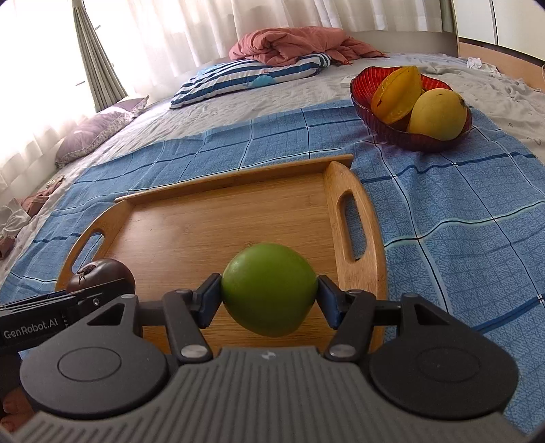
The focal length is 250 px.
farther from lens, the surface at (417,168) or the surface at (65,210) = The surface at (65,210)
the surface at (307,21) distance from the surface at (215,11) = 561 mm
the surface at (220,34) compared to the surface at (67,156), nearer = The surface at (67,156)
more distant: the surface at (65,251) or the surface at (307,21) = The surface at (307,21)
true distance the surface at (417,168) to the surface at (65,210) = 726 mm
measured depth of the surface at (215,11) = 1140 mm
